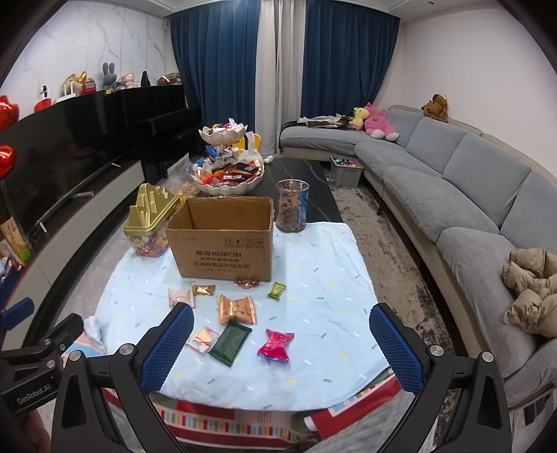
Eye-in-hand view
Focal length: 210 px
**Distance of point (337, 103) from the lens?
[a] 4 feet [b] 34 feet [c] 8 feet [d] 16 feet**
c

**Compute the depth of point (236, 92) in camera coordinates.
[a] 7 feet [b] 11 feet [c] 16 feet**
a

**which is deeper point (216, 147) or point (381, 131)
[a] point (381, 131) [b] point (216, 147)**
a

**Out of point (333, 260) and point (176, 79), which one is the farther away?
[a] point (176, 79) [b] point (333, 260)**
a

